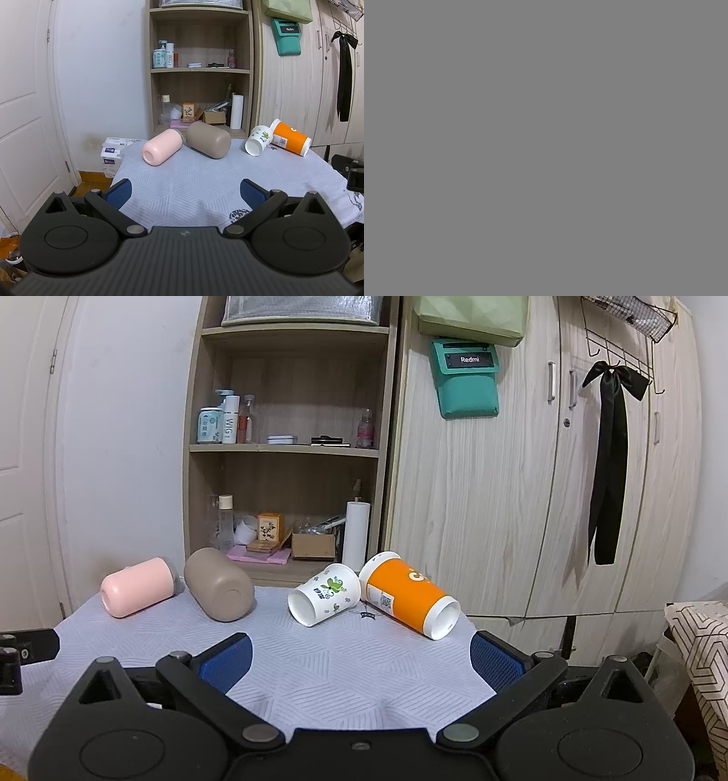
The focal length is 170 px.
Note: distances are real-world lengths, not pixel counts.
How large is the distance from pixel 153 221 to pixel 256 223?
0.707 ft

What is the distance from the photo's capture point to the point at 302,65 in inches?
23.98

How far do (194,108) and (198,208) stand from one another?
2.512 feet

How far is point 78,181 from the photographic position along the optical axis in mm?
1333

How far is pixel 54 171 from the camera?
40.44 inches

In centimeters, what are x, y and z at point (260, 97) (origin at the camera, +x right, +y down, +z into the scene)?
(34.3, -19.3, 69.5)

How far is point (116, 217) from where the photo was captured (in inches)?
2.63

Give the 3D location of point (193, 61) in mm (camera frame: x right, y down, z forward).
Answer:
(55, -476, 945)

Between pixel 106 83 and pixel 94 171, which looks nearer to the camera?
pixel 106 83

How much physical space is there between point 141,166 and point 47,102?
1.123 meters

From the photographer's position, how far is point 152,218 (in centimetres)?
24.9

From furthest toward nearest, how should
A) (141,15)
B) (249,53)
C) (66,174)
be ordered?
(66,174)
(141,15)
(249,53)

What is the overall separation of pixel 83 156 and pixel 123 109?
591 mm

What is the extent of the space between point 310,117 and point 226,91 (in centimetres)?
53.4

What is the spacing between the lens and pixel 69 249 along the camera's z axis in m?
0.041

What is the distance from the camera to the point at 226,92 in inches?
39.69

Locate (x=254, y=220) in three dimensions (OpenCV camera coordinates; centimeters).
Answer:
(3.1, 3.5, 6.4)

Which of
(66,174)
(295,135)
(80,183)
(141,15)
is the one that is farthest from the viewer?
(80,183)

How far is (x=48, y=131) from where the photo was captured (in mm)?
973

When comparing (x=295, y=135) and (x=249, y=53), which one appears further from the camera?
(x=249, y=53)

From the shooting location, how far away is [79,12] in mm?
826

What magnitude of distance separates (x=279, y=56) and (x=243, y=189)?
73.4 centimetres

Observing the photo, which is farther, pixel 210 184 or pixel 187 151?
pixel 187 151
